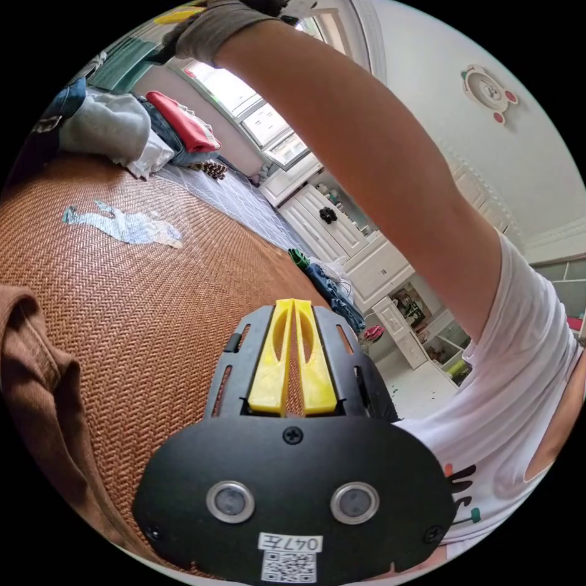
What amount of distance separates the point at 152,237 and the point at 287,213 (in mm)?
2537

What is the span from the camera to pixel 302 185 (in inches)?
96.05

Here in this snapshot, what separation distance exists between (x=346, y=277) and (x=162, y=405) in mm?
2230

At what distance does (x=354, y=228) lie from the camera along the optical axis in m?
2.21

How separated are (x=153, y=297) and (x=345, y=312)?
1271mm

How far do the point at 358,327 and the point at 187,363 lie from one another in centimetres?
141.0

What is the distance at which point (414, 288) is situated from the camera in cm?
272.3

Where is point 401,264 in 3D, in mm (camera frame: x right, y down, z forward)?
(1384, -375, 1992)

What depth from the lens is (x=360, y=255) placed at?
217.2cm

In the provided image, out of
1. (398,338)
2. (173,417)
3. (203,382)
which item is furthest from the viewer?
(398,338)

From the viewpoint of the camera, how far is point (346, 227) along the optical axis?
223.9cm

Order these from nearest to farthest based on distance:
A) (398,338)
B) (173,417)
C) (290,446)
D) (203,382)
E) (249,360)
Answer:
(290,446)
(249,360)
(173,417)
(203,382)
(398,338)

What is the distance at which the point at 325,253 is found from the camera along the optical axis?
231.7 centimetres

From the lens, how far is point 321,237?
7.673 feet

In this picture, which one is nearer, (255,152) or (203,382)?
(203,382)

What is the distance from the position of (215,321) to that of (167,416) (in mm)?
160

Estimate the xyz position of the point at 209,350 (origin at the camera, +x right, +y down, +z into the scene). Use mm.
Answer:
(-108, 73, 205)

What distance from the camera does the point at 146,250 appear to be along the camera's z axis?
21.1cm

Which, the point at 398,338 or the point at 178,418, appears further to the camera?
the point at 398,338

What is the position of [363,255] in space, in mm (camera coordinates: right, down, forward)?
(919, -489, 2158)

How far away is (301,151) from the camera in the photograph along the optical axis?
229.9 cm

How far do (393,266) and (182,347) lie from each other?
93.27 inches

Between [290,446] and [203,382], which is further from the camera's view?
[203,382]
